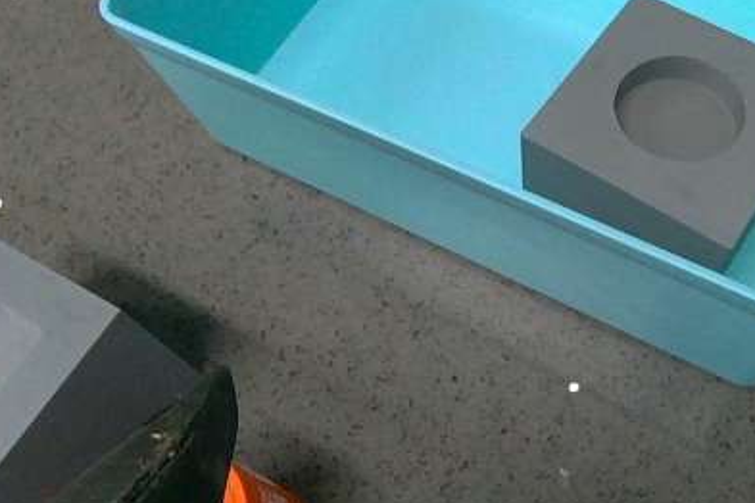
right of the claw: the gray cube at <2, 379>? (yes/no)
no

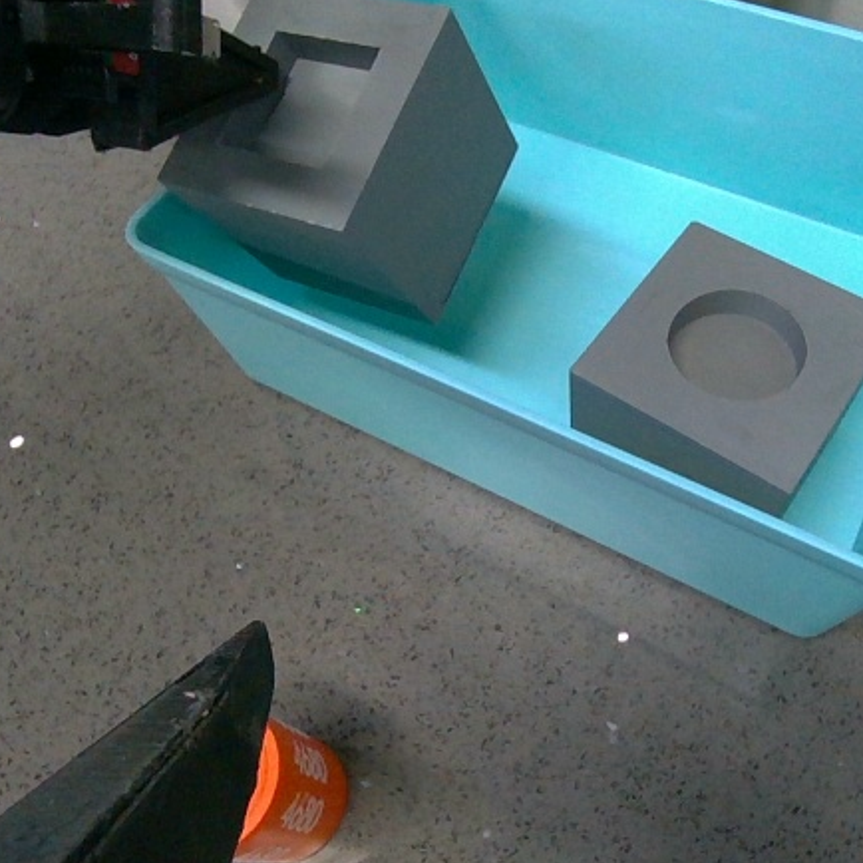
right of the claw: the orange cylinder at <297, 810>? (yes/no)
no

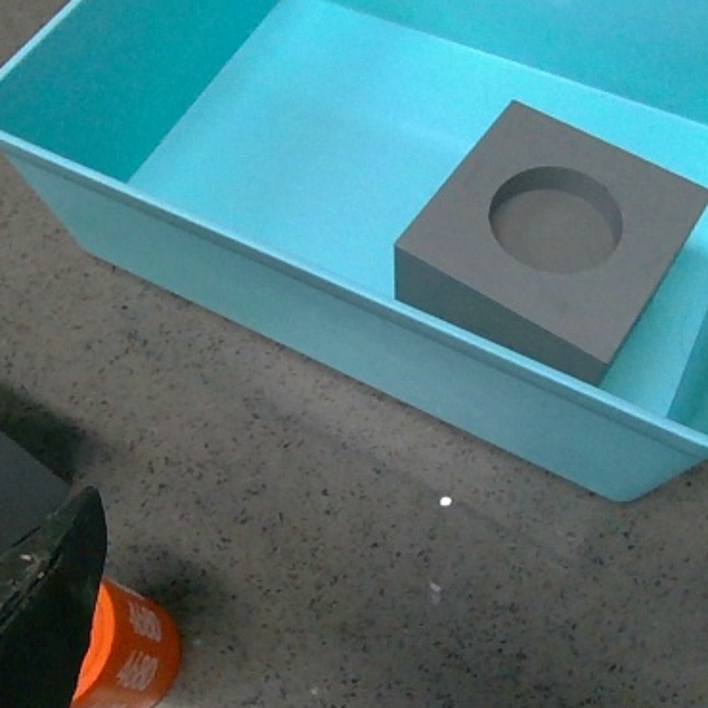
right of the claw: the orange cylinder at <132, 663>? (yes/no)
no

